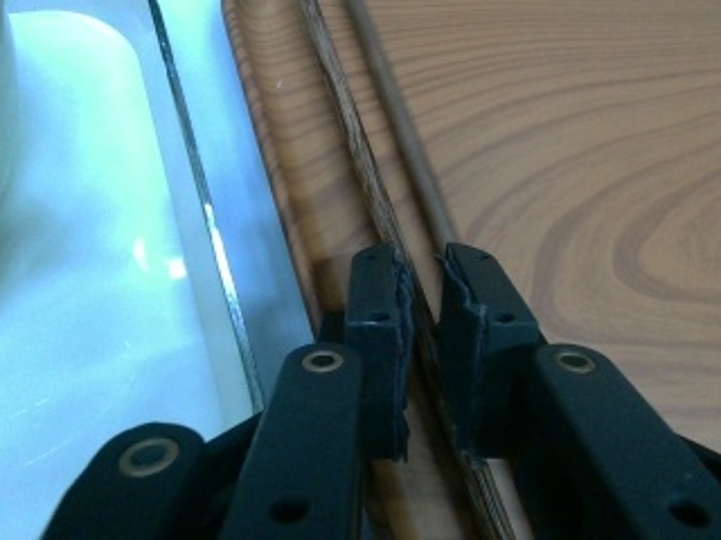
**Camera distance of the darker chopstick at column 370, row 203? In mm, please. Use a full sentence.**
Along the camera's viewing axis, the darker chopstick at column 370, row 203 is 120 mm out.

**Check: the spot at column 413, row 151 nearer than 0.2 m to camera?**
Yes

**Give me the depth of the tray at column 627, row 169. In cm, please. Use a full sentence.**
In this image, the depth of the tray at column 627, row 169 is roughly 13.5 cm.

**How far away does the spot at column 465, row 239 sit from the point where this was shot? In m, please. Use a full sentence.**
The estimated depth of the spot at column 465, row 239 from the camera is 0.120 m.

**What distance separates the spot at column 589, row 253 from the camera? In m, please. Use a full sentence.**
The camera is separated from the spot at column 589, row 253 by 0.124 m.

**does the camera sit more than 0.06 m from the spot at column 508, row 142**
Yes

